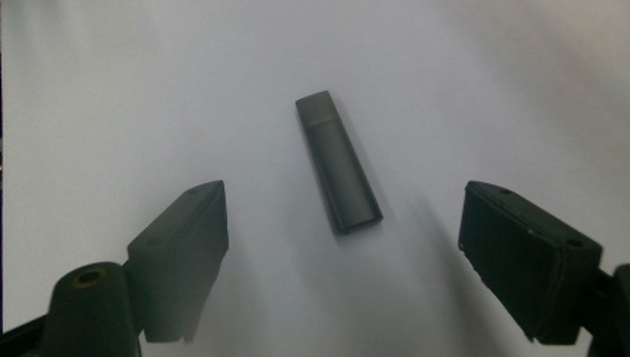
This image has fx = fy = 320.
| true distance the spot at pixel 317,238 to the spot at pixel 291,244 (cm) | 1.0 |
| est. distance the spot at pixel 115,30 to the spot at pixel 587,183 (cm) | 24.0 |
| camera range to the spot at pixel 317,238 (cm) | 12.8 |
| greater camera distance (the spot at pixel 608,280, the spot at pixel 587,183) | spot at pixel 587,183 |
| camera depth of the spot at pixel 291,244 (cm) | 12.9 |
